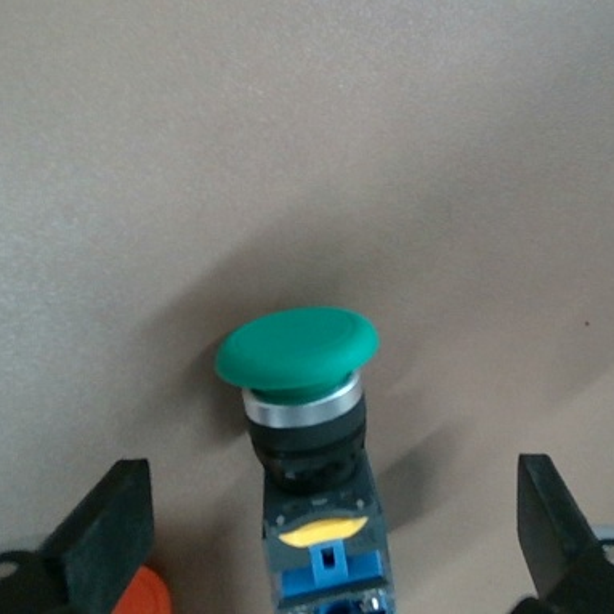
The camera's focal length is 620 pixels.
The gap from the gripper tips to the green-capped button at (300,396) is around 1.4in.
